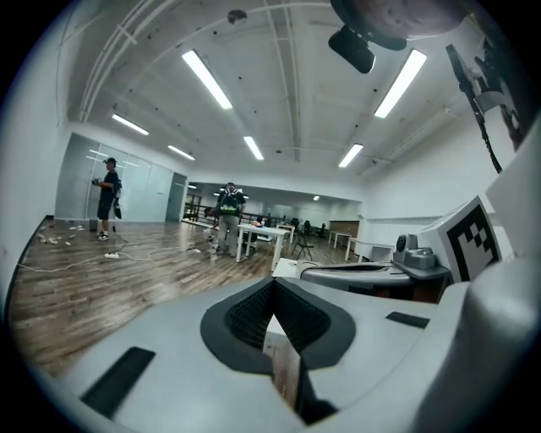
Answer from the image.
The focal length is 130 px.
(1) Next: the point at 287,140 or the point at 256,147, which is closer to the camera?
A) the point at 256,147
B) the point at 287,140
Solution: A)
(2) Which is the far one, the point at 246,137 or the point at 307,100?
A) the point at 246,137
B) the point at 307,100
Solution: A)
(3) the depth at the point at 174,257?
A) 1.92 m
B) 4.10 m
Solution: A)
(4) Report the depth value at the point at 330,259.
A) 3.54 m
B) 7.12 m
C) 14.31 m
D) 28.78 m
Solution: A)
